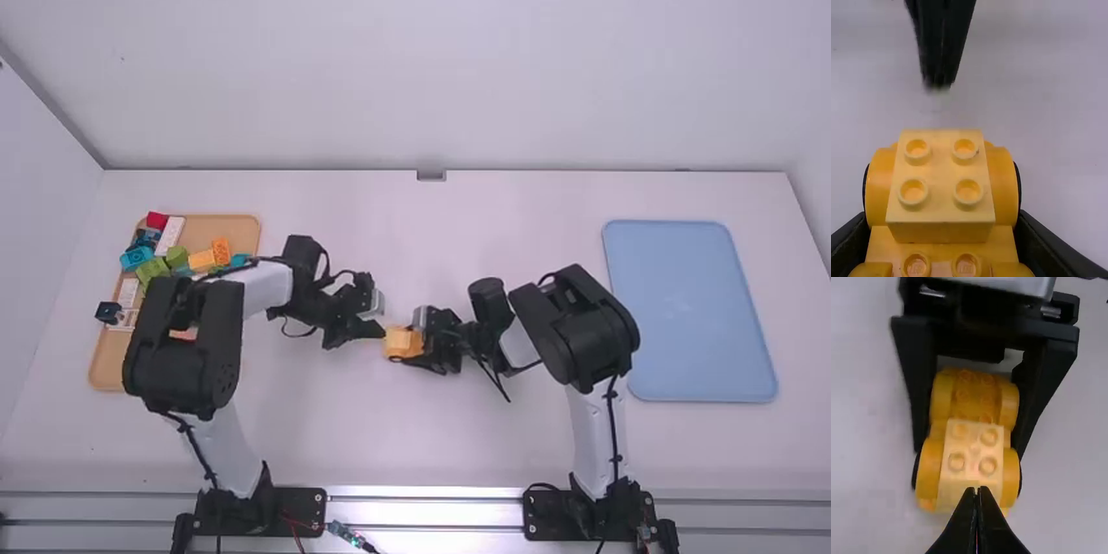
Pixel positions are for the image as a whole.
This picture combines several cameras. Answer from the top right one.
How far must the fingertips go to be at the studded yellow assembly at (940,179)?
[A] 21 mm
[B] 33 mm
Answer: B
